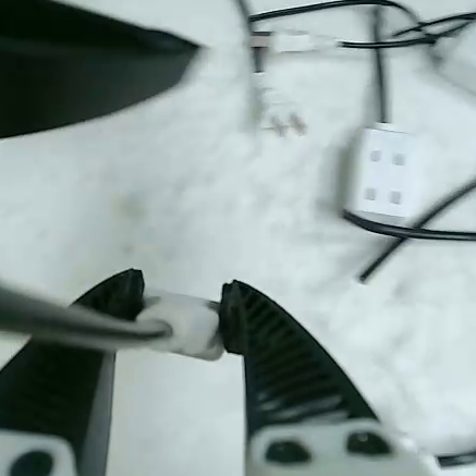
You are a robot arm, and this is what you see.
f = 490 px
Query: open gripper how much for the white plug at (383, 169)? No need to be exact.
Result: 34mm.
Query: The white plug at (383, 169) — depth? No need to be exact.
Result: 253mm.
